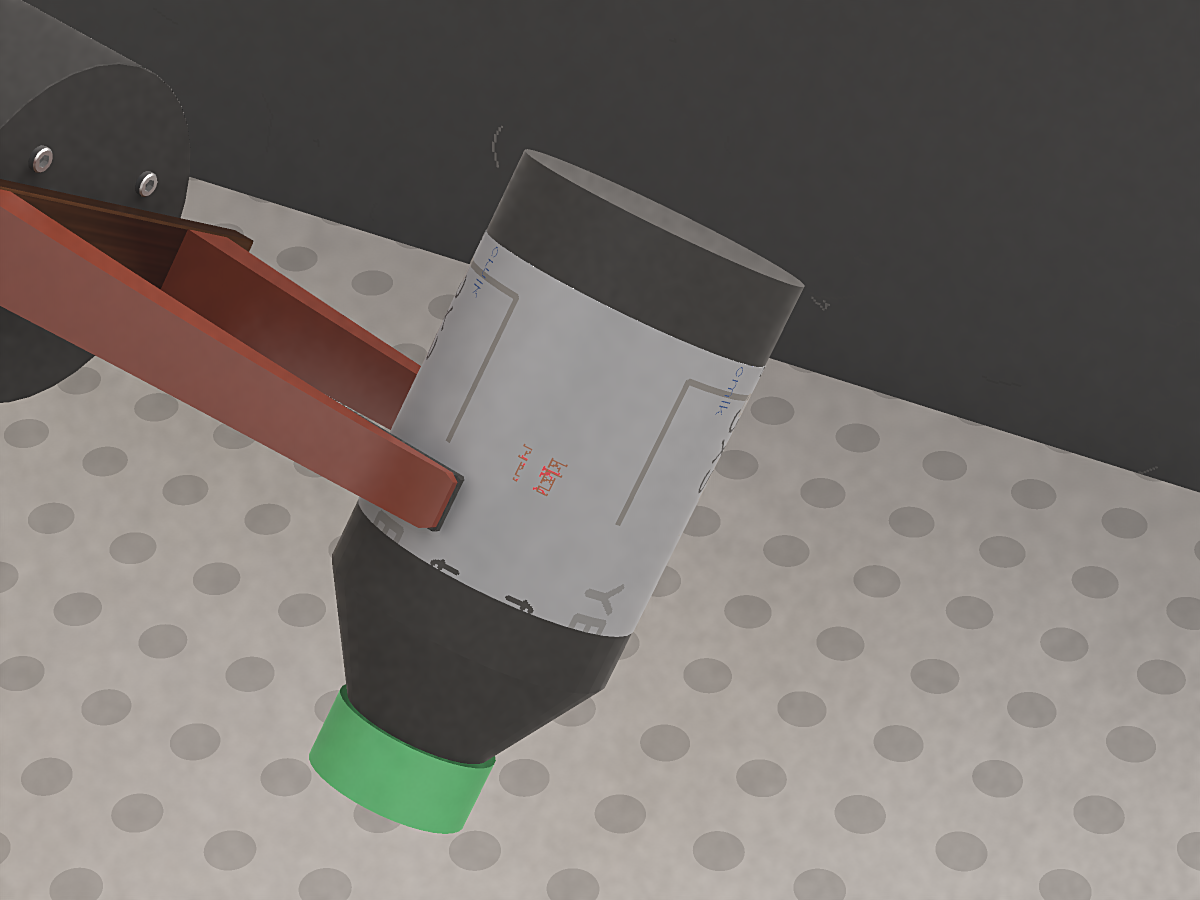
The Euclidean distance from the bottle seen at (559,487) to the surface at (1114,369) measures 323mm.
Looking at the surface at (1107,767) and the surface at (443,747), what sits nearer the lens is the surface at (443,747).
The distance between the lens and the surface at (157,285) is 531mm.
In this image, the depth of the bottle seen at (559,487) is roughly 439mm.
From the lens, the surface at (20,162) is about 487mm away.
